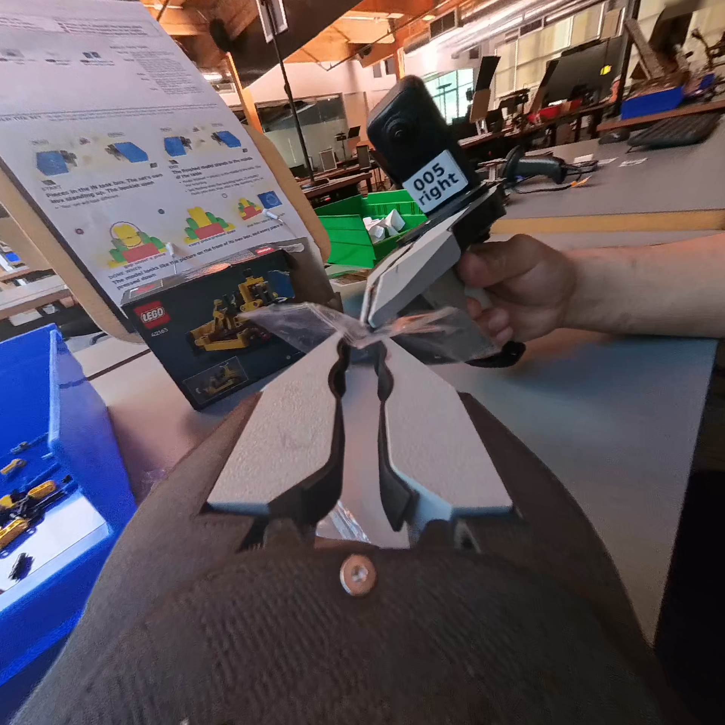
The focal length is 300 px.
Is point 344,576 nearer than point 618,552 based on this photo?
Yes

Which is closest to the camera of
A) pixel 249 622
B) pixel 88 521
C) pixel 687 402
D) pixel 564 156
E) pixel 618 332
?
pixel 249 622

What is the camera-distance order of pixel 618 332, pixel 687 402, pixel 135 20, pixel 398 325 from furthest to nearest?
pixel 135 20 → pixel 618 332 → pixel 687 402 → pixel 398 325

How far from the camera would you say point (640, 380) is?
22.4 centimetres

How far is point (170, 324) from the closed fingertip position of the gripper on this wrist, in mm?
203

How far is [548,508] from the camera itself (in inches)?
2.50

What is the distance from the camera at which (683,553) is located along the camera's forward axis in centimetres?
14.4

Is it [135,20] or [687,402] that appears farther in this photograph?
[135,20]

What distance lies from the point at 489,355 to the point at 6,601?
0.943ft

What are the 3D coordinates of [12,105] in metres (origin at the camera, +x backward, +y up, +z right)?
(-0.320, 0.270, -0.368)

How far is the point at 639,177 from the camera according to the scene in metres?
0.62

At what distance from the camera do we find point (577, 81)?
4.28 m

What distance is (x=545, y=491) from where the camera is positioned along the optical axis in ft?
0.22

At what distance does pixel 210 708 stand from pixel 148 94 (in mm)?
601

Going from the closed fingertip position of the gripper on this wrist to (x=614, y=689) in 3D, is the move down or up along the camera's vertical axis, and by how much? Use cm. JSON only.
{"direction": "down", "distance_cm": 5.7}

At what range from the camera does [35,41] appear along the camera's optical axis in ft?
1.19

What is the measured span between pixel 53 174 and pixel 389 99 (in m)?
0.37

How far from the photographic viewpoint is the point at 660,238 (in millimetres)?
419

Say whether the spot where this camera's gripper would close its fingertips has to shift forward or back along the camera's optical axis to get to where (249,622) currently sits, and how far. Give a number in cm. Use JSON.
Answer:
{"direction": "back", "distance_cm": 10.8}

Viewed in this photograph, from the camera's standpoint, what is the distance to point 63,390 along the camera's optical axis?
0.19m

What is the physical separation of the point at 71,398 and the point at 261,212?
350 mm

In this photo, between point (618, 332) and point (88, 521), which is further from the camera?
point (618, 332)

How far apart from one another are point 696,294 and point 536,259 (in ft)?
0.43

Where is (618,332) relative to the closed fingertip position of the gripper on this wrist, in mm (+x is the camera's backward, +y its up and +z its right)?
(-99, 10, 212)

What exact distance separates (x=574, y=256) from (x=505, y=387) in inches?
4.32

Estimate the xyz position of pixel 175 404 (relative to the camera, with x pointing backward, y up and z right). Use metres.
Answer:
(-0.333, -0.046, -0.205)

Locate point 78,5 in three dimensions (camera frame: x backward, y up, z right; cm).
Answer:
(-40.8, 47.9, -38.0)
